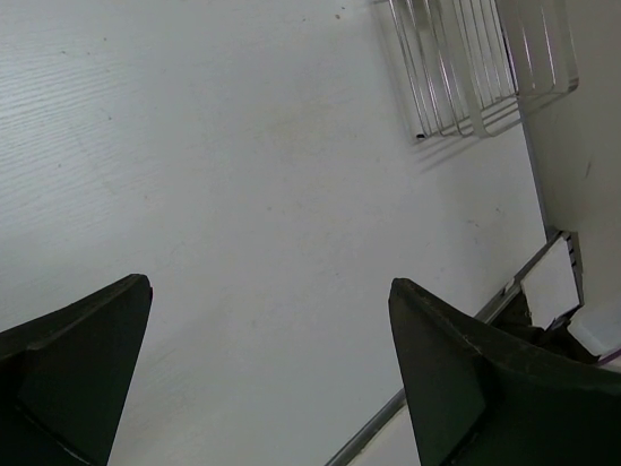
Which one is farther, camera-wise: the spot at pixel (445, 462) or the spot at pixel (351, 442)?
spot at pixel (351, 442)

When you look at this picture and think about how far things are from the camera, which would you say is nearer, the spot at pixel (305, 372) or the spot at pixel (378, 147)?
spot at pixel (305, 372)

What depth would a depth sensor at the camera report for the spot at pixel (425, 416) in inches? Number only.
4.4

